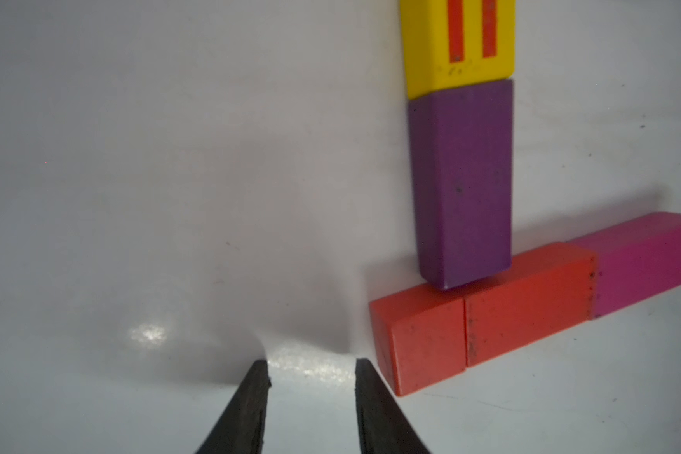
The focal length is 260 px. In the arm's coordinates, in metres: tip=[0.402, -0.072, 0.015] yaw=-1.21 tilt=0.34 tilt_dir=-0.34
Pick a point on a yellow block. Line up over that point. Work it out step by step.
Yellow block: at (480, 21)
Where the gripper would land: (309, 365)
Gap right in the picture ≈ 0.045 m
Gap up in the picture ≈ 0.106 m
Picture right, in the arm's axes = (cos(yaw), sin(yaw)) = (cos(-1.21), sin(-1.21)) = (0.353, -0.936)
Picture up, in the arm's axes = (-sin(yaw), cos(yaw)) = (0.936, 0.353)
Move = gap right × picture right + gap up × picture up = 0.045 × (0.353, -0.936) + 0.106 × (0.936, 0.353) = (0.115, -0.005) m
Goal = tip + move = (0.402, -0.072) + (0.115, -0.005) = (0.517, -0.077) m
Distance to move = √(0.115² + (-0.005)²) = 0.115 m
Lined up already (within 0.02 m)? 0.115 ≥ 0.02, so no
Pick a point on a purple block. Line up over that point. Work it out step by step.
Purple block: at (462, 119)
Where the gripper would land: (309, 365)
Gap right in the picture ≈ 0.043 m
Gap up in the picture ≈ 0.082 m
Picture right, in the arm's axes = (cos(yaw), sin(yaw)) = (cos(-1.21), sin(-1.21)) = (0.353, -0.936)
Picture up, in the arm's axes = (-sin(yaw), cos(yaw)) = (0.936, 0.353)
Move = gap right × picture right + gap up × picture up = 0.043 × (0.353, -0.936) + 0.082 × (0.936, 0.353) = (0.092, -0.011) m
Goal = tip + move = (0.402, -0.072) + (0.092, -0.011) = (0.494, -0.083) m
Distance to move = √(0.092² + (-0.011)²) = 0.093 m
Lined up already (within 0.02 m)? 0.093 ≥ 0.02, so no
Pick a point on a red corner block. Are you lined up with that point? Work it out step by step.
Red corner block: at (418, 318)
Where the gripper would land: (309, 365)
Gap right in the picture ≈ 0.034 m
Gap up in the picture ≈ 0.022 m
Picture right, in the arm's axes = (cos(yaw), sin(yaw)) = (cos(-1.21), sin(-1.21)) = (0.353, -0.936)
Picture up, in the arm's axes = (-sin(yaw), cos(yaw)) = (0.936, 0.353)
Move = gap right × picture right + gap up × picture up = 0.034 × (0.353, -0.936) + 0.022 × (0.936, 0.353) = (0.033, -0.024) m
Goal = tip + move = (0.402, -0.072) + (0.033, -0.024) = (0.435, -0.096) m
Distance to move = √(0.033² + (-0.024)²) = 0.041 m
Lined up (within 0.02 m)? 0.041 ≥ 0.02, so no
